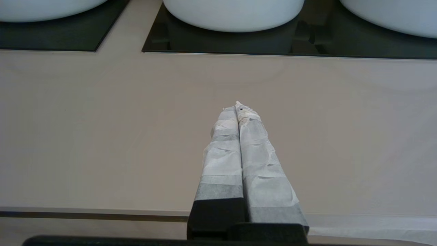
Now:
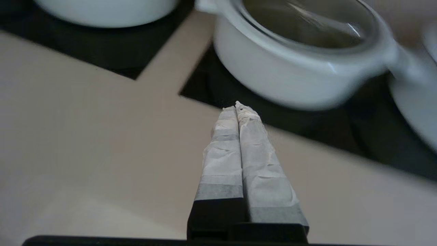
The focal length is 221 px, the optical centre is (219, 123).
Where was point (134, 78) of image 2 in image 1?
[94, 50]
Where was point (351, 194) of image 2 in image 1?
[334, 85]
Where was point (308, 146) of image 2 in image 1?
[281, 60]
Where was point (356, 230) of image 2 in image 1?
[349, 109]
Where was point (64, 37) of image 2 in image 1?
[7, 36]
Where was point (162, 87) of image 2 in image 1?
[124, 51]
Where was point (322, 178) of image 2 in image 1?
[302, 80]
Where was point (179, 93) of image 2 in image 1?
[143, 50]
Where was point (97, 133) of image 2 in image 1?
[66, 102]
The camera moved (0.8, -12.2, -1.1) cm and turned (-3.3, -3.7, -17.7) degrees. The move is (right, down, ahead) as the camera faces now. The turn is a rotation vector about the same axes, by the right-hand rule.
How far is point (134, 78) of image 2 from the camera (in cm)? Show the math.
In image 1: (94, 50)
Lens distortion: small
With the camera's turn undone = (94, 50) rotated by (3.3, 3.7, 17.7) degrees = (139, 6)
Disparity in y = 6 - 78 = -72 px
Pixels from centre = 6 - 123 = -117 px
Depth = (focal length * move down - pixels from centre * move ahead) / disparity = (221 * (-12.2) - (-117) * (-1.1)) / (-72) = (-2696.2 - 128.7) / (-72) = -2824.9 / (-72) = 39.2 cm
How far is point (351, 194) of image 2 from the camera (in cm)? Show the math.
In image 1: (334, 85)
Lens distortion: small
With the camera's turn undone = (334, 85) rotated by (3.3, 3.7, 17.7) degrees = (362, 111)
Disparity in y = 111 - 194 = -83 px
Pixels from centre = 111 - 123 = -12 px
Depth = (focal length * move down - pixels from centre * move ahead) / disparity = (221 * (-12.2) - (-12) * (-1.1)) / (-83) = (-2696.2 - 13.2) / (-83) = -2709.4 / (-83) = 32.6 cm
